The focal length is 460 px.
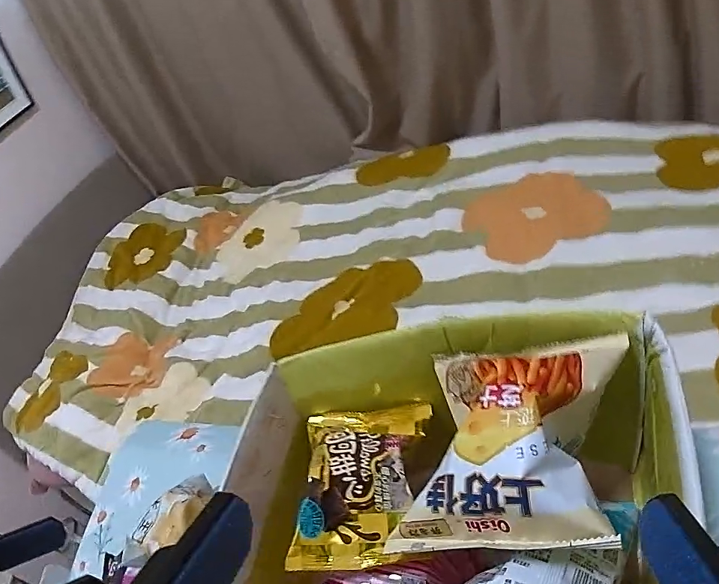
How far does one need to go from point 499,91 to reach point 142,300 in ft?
3.76

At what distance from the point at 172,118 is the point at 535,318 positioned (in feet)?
5.58

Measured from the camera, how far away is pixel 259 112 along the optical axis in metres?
1.49

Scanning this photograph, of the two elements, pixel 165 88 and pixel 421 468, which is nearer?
pixel 421 468

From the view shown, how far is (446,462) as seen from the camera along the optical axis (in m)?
0.20

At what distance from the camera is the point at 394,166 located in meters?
1.19

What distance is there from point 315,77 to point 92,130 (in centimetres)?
97.7

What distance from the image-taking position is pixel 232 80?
56.01 inches

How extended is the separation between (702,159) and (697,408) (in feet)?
2.15

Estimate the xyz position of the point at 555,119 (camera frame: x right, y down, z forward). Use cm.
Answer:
(52.7, -51.1, 116.1)

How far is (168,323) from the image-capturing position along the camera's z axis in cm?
116.2

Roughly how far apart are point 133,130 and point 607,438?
188.7 centimetres

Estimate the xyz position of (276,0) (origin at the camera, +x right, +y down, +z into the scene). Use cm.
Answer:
(-28.6, -87.8, 116.8)

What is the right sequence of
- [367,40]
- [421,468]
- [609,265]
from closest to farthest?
[421,468], [609,265], [367,40]

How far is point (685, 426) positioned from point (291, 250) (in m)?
1.03

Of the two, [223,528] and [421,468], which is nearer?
[223,528]

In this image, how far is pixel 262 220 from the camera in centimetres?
126.7

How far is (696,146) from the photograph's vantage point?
0.79m

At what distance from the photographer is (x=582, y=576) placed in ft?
0.56

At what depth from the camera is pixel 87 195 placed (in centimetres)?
149.5

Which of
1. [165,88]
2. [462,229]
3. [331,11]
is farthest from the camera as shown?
[165,88]

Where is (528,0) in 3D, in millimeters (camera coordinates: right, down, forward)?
(376, -762, 942)

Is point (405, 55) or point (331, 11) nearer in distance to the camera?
point (331, 11)
